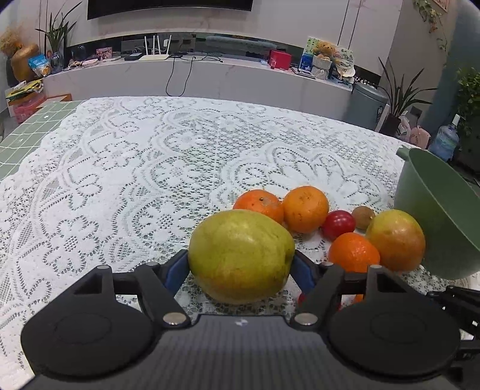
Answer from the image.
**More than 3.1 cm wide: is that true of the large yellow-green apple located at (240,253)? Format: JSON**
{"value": true}

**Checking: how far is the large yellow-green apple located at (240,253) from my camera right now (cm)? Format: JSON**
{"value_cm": 11.9}

